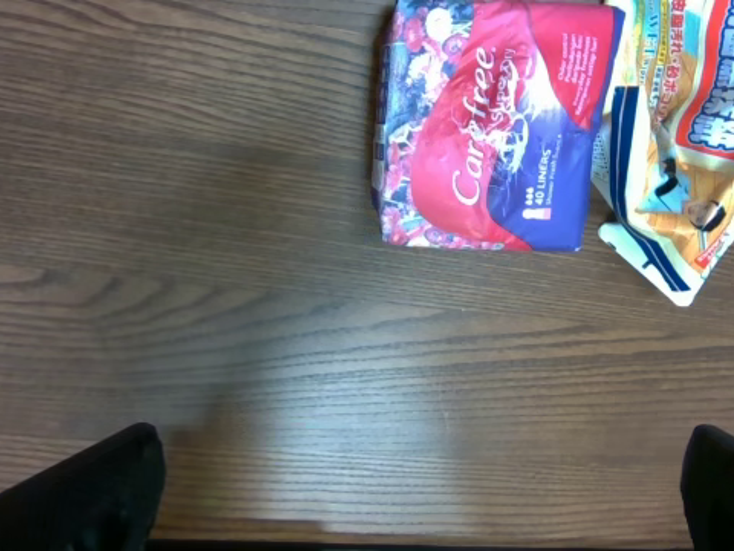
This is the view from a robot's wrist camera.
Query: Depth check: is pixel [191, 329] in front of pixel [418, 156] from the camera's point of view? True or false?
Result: false
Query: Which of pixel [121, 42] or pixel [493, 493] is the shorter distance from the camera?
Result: pixel [121, 42]
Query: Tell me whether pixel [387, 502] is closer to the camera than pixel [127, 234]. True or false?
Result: false
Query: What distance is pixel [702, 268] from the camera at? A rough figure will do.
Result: roughly 26 centimeters
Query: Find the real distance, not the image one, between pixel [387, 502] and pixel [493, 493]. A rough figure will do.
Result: roughly 8 centimeters
